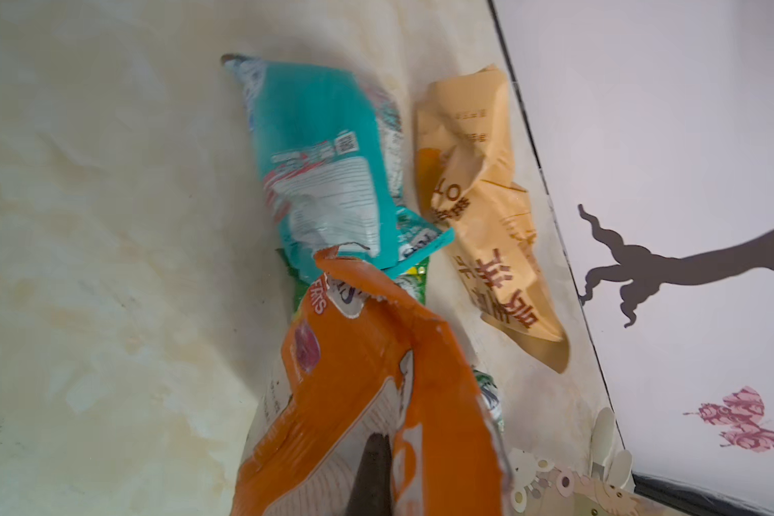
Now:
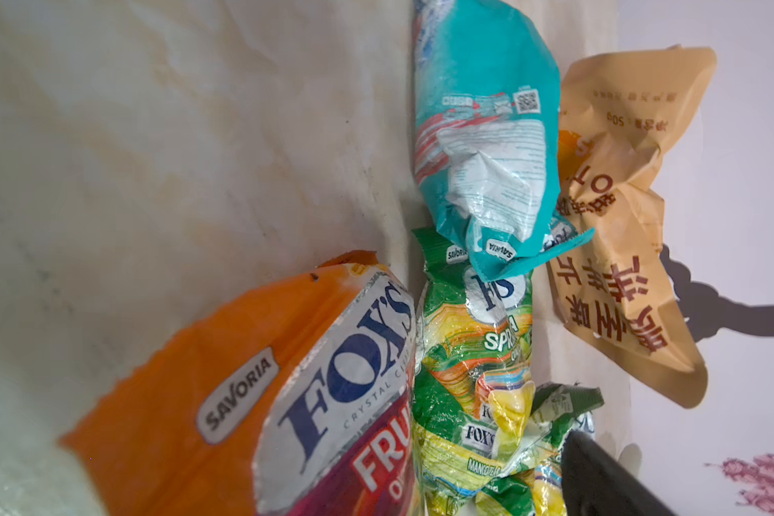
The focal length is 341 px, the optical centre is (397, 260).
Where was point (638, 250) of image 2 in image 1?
[498, 243]
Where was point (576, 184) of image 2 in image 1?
[436, 195]
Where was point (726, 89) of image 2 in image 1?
[604, 69]
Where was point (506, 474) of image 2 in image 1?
hidden
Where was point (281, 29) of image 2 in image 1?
[108, 142]
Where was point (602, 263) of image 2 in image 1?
[471, 259]
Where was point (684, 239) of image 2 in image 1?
[607, 208]
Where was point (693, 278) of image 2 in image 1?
[626, 242]
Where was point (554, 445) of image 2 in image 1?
hidden
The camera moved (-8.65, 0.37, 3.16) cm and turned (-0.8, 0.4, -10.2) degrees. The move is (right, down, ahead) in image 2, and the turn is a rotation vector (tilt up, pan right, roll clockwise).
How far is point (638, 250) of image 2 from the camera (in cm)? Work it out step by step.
Same point in image 1: (498, 243)
Lens distortion: small
Corrected for the turn = (498, 243) rotated by (0.8, -0.4, 10.2) degrees = (497, 256)
Parallax in x = 497 - 638 = -141 px
Pixels from centre = 497 - 397 = 100 px
Depth = (focal length * move right - pixels from centre * move ahead) / parallax = (341 * (-8.65) - 100 * 3.16) / (-141) = (-2949.65 - 316) / (-141) = -3265.65 / (-141) = 23.2 cm
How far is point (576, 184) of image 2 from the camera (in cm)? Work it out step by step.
Same point in image 1: (436, 195)
Lens distortion: small
Corrected for the turn = (436, 195) rotated by (0.8, -0.4, 10.2) degrees = (445, 198)
Parallax in x = 445 - 576 = -131 px
Pixels from centre = 445 - 397 = 48 px
Depth = (focal length * move right - pixels from centre * move ahead) / parallax = (341 * (-8.65) - 48 * 3.16) / (-131) = (-2949.65 - 151.68) / (-131) = -3101.33 / (-131) = 23.7 cm
